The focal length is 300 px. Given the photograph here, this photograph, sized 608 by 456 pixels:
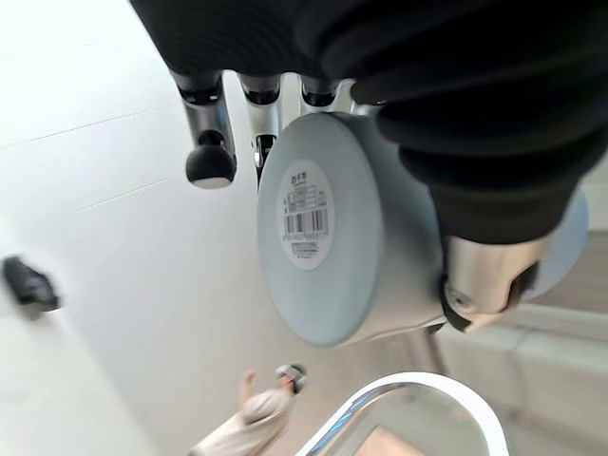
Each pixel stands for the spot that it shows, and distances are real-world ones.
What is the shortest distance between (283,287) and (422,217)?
0.207 ft

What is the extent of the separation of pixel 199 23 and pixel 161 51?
0.064ft

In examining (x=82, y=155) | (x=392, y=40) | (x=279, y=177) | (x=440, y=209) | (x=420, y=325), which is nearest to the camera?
(x=392, y=40)

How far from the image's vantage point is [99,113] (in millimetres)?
1017

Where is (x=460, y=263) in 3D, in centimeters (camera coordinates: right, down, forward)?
(4.0, 0.5, 7.9)

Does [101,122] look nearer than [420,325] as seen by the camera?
No

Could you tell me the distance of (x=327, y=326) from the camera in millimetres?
100

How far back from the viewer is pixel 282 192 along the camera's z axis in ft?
0.388

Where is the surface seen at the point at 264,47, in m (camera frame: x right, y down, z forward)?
(-0.011, -0.046, 0.069)

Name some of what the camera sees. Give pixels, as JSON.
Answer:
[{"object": "cup", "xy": [318, 223]}]

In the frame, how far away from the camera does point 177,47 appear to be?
0.083 m

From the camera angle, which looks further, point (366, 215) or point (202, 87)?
point (202, 87)

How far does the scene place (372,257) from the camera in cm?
8.5

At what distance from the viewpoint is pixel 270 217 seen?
126mm

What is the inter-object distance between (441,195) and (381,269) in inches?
1.13

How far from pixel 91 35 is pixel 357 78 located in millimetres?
1348

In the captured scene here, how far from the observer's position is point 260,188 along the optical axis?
135 mm

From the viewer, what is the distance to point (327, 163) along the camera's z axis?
0.094 meters
